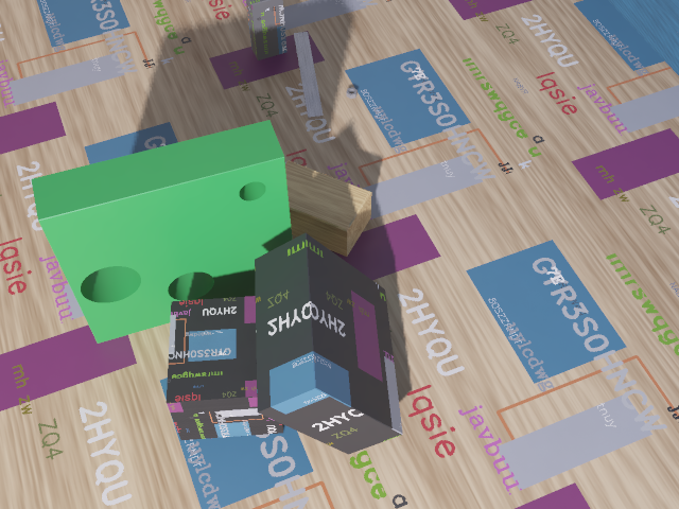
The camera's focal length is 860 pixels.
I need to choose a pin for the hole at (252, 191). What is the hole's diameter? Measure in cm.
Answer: 2
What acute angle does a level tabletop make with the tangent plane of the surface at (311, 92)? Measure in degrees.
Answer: 0
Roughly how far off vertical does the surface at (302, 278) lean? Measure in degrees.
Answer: 55
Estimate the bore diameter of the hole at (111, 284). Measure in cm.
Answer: 4
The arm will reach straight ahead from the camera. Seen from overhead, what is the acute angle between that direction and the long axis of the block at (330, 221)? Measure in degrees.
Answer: 62
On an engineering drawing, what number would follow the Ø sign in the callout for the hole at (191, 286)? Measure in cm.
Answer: 4
